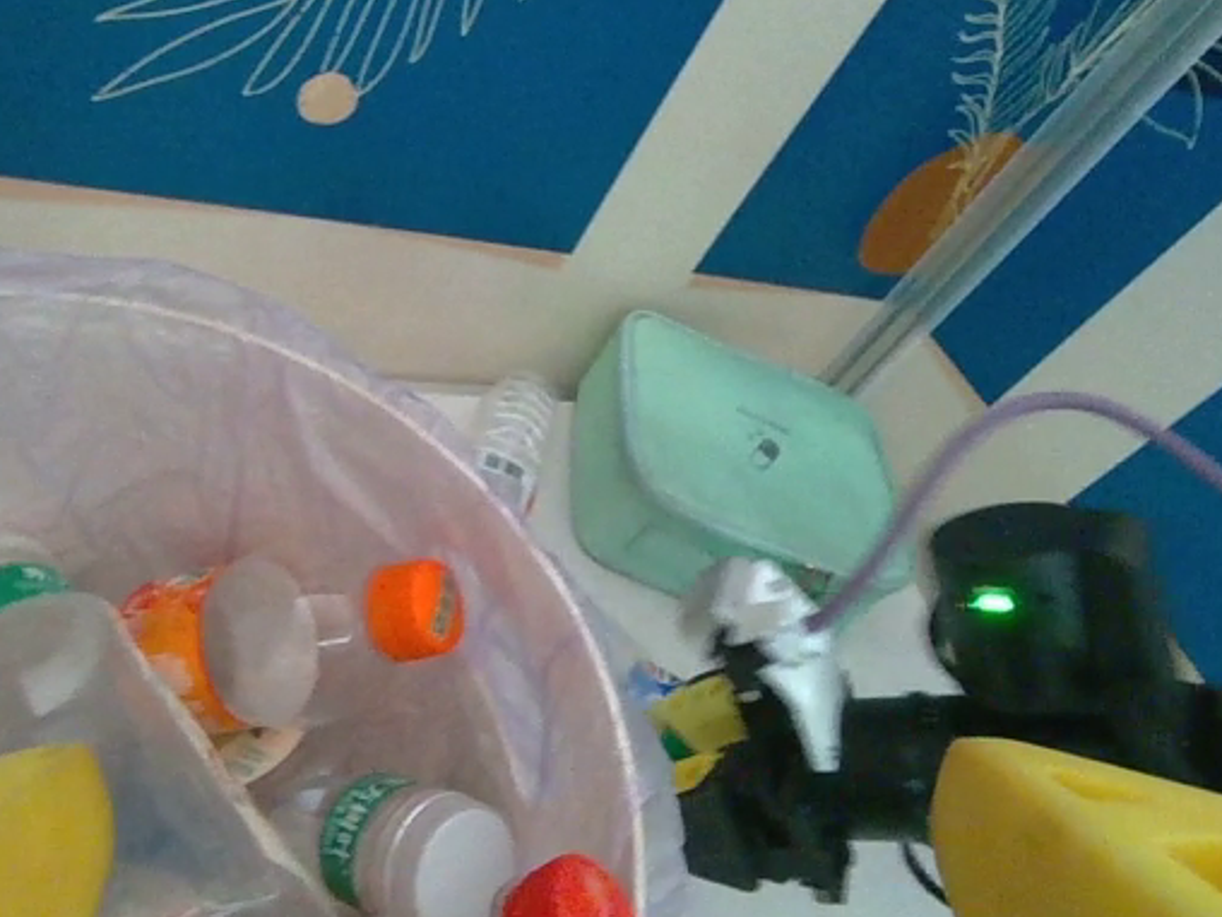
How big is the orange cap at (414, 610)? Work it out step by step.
Actual span ≈ 3.0 cm
Endpoints: (366, 618), (461, 603)
Span in pixels = sqrt((461 - 366)^2 + (618 - 603)^2) = 96 px
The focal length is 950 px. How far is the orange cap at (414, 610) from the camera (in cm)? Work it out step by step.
Distance from the camera = focal length * actual span / span in pixels = 950 * 3.0 / 96 = 29.7 cm
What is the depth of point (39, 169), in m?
0.537
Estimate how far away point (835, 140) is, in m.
0.736
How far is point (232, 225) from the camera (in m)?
0.612
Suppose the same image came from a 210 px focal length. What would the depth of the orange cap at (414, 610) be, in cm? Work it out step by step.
Distance from the camera = focal length * actual span / span in pixels = 210 * 3.0 / 96 = 6.6 cm
